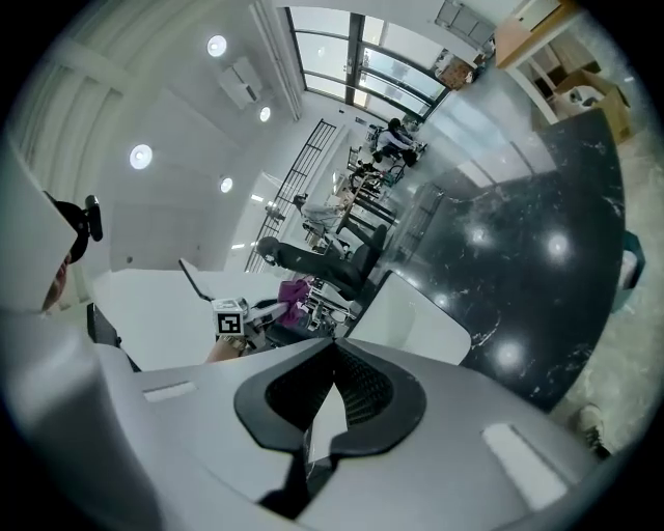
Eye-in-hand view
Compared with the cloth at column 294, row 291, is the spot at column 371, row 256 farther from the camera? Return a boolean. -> true
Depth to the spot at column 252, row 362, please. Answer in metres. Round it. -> approx. 0.07 m
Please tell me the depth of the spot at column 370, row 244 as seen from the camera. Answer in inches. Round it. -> approx. 39 in
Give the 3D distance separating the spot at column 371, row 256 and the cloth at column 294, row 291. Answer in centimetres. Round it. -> approx. 68 cm
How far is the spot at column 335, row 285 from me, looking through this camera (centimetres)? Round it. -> approx. 110 cm
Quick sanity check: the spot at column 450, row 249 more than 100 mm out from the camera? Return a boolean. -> true
